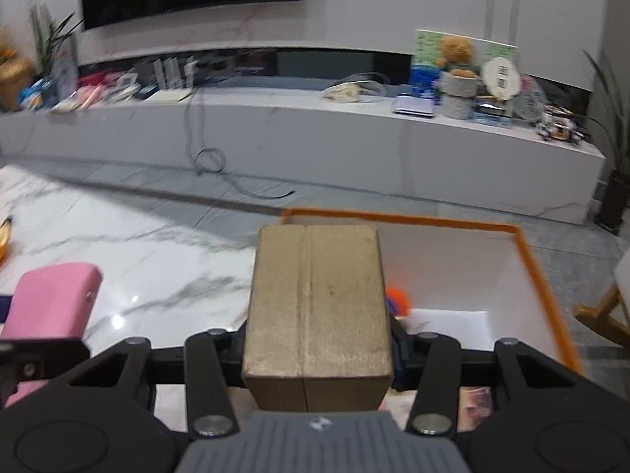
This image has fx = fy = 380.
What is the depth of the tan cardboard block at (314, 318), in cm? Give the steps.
Physical size ≈ 3.9 cm
Edge pixels: (247, 318), (389, 318)
Apparent size = 389 − 247 = 142 px
Depth = focal length × physical size / apparent size = 380 × 3.9 / 142 = 10.4 cm
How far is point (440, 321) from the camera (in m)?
0.366
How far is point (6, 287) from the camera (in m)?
0.377
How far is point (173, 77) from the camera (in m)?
1.496
